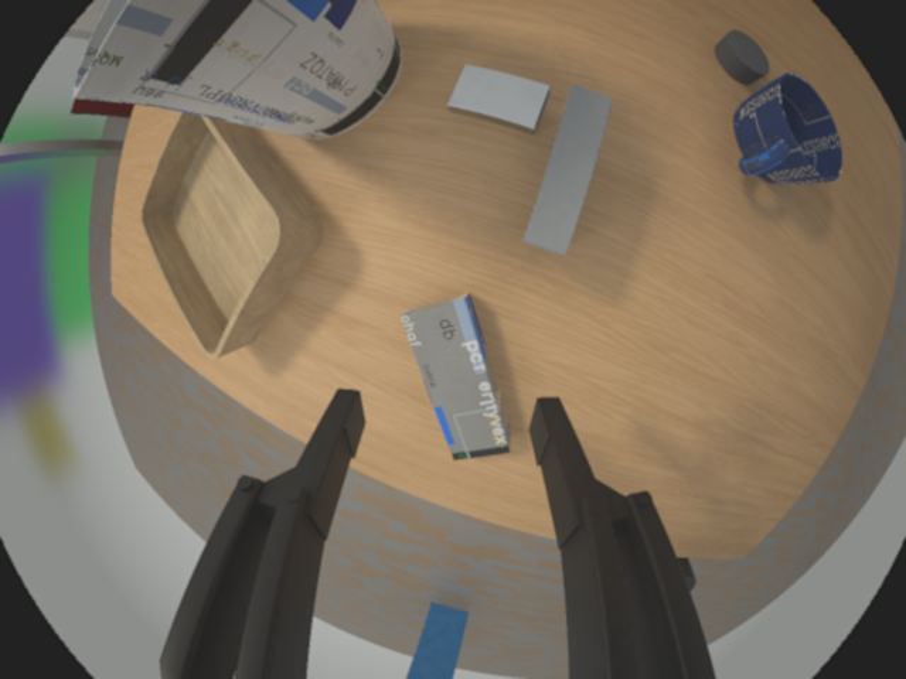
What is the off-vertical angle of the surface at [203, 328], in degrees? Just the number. 1
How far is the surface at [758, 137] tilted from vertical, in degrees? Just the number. 3
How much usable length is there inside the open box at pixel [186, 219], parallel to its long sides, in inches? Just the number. 7.9
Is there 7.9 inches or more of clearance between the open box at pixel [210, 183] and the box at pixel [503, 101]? Nope
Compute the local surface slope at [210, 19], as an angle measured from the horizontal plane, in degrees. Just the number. 90
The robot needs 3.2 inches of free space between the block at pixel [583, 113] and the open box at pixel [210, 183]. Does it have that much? Yep
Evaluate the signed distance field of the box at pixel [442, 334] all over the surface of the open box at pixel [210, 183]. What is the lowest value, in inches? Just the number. 3.4
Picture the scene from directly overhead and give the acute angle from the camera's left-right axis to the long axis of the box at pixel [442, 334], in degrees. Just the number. 72
